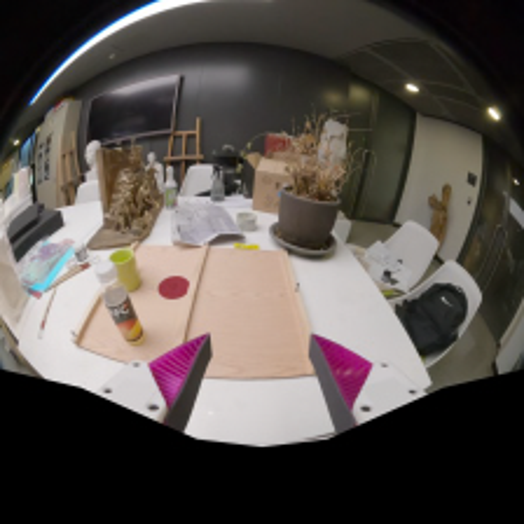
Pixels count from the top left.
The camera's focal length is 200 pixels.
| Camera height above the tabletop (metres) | 0.373 |
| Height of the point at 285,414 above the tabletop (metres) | 0.000 |
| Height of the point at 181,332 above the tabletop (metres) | 0.018 |
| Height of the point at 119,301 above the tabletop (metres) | 0.124 |
